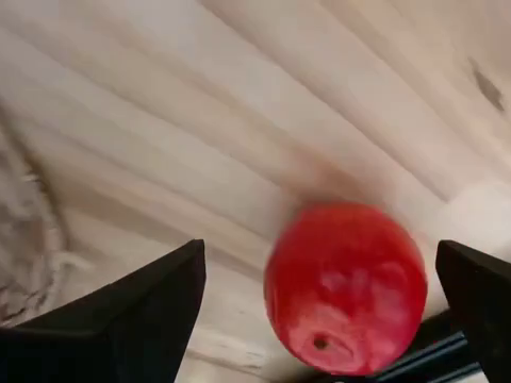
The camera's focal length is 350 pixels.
Vertically, in the gripper's view, how far is the dark red fruit seen at column 345, row 280 from the jaws' center line? Round it. Tell me briefly.
You need 0.03 m down.
If you want to line up with the dark red fruit seen at column 345, row 280, is it a left or a right move? Tell me briefly.
The answer is right.
depth from camera for the dark red fruit seen at column 345, row 280
Round it. Tell me briefly.
0.14 m from the camera.
